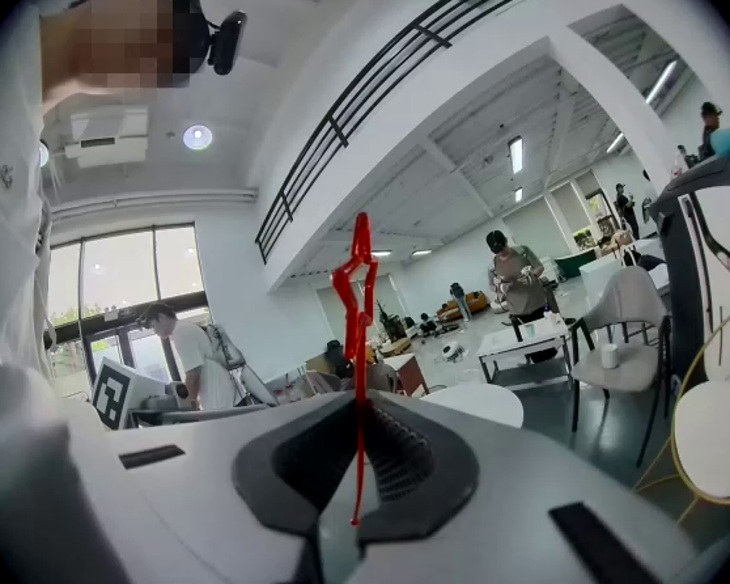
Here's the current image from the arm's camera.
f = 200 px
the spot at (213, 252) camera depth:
3526 millimeters
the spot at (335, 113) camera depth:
2061 millimeters
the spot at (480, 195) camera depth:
3842 millimeters
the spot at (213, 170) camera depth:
3218 millimeters
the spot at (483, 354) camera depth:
1412 millimeters
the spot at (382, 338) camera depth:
5907 millimeters
